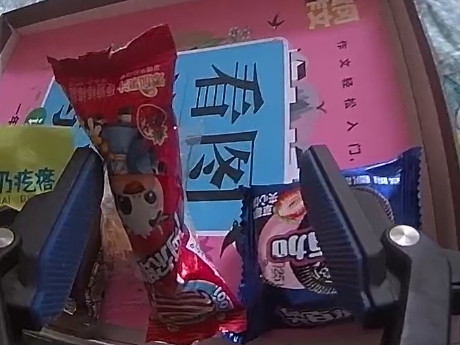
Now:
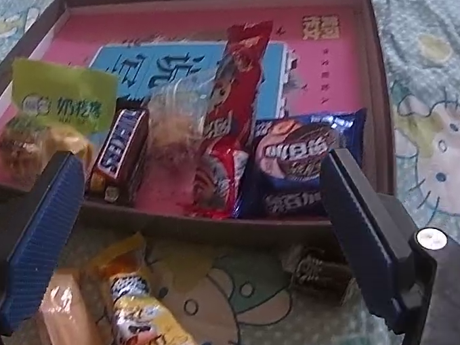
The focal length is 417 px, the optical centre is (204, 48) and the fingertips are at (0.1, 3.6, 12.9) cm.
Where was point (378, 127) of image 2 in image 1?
[433, 159]
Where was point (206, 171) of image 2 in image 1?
[189, 285]
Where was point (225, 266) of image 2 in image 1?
out of view
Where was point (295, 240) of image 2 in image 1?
out of view
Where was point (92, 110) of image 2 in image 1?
[40, 181]
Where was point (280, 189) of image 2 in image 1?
[299, 305]
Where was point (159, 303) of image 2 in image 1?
out of view
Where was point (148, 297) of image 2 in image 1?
out of view
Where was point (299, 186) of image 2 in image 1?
[328, 301]
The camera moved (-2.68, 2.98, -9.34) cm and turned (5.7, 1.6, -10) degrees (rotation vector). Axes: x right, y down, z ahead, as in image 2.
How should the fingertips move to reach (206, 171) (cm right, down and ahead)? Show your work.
Match in image 1: (189, 285)
Lens distortion: too large to triangulate
Depth by eye ≈ 21.5 cm
Right of the camera ≈ 0.1 cm
Down from the camera ≈ 6.5 cm
Offset = (right, down, depth) − fingertips = (0.1, 6.5, 21.5) − (0.1, 3.6, 12.9) = (0.0, 2.9, 8.6) cm
Between the fingers? no
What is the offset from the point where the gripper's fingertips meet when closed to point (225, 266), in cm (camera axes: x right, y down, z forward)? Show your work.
Match in image 1: out of view, so can't triangulate
Depth by eye ≈ 20.1 cm
Right of the camera ≈ 1.1 cm
Down from the camera ≈ 11.7 cm
Offset = (right, down, depth) − fingertips = (1.1, 11.7, 20.1) − (0.1, 3.6, 12.9) = (1.0, 8.1, 7.2) cm
Between the fingers? no
